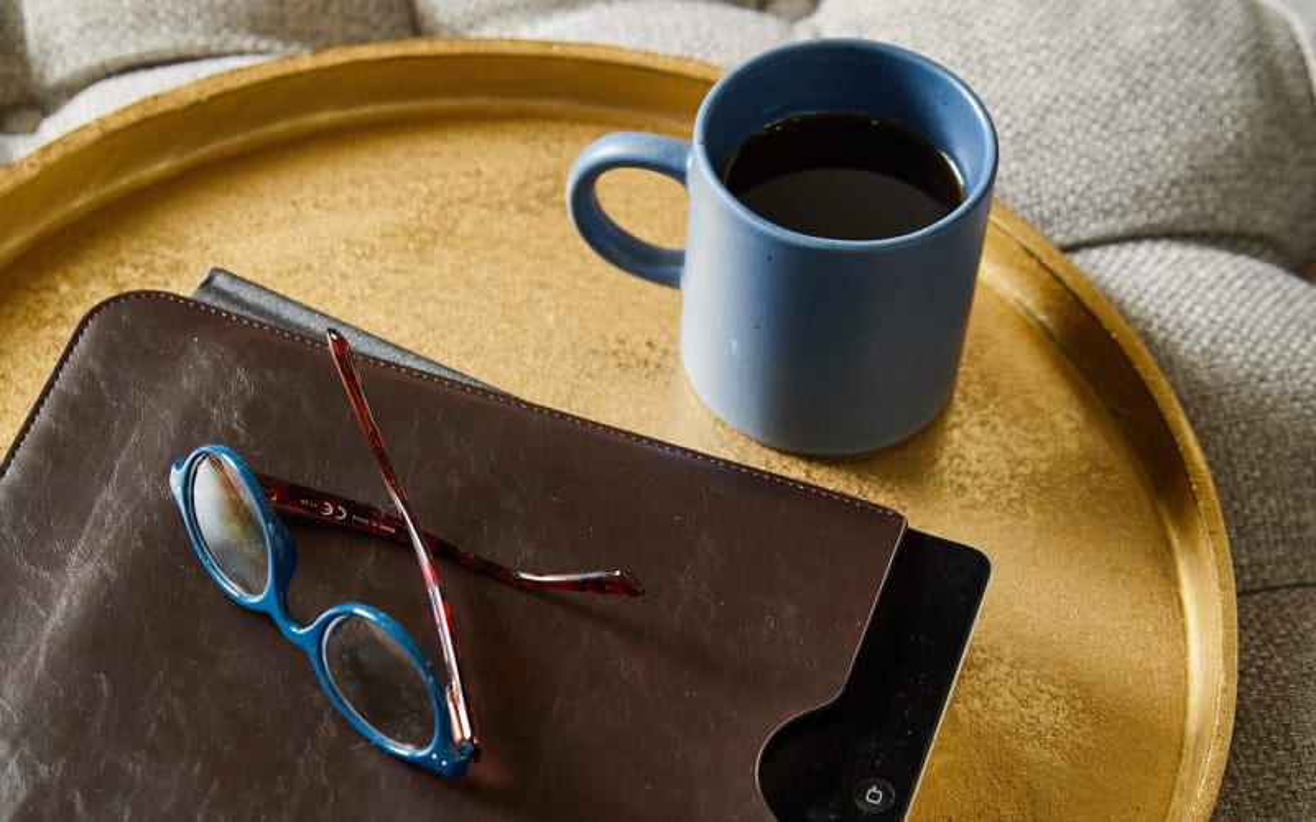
Give the true size of the eyeglass temple arm @ x=418, y=543 along its longest axis. Give it in cm. Digits only. -> 13.3
What distance separates the blue ceramic mug @ x=811, y=286 from the camera? Give it in cm. Digits only. -> 74.8
So how far away from us is the eyeglass temple arm @ x=418, y=543 in this picture? Give it in cm. Digits only. -> 70.5
